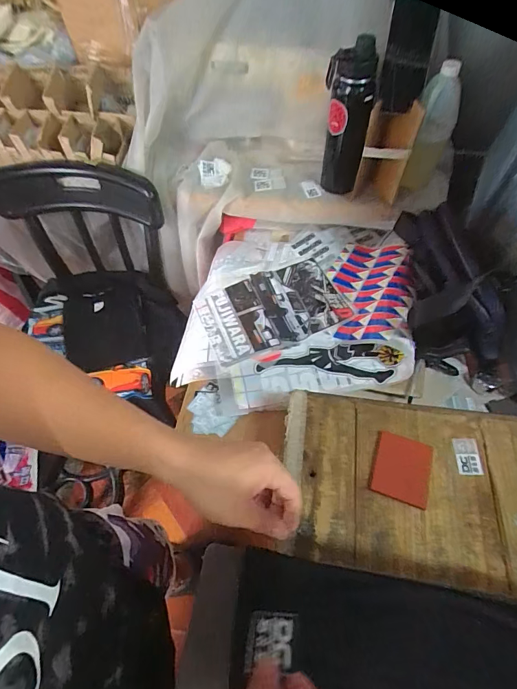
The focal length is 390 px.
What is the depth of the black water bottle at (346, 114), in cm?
75.7
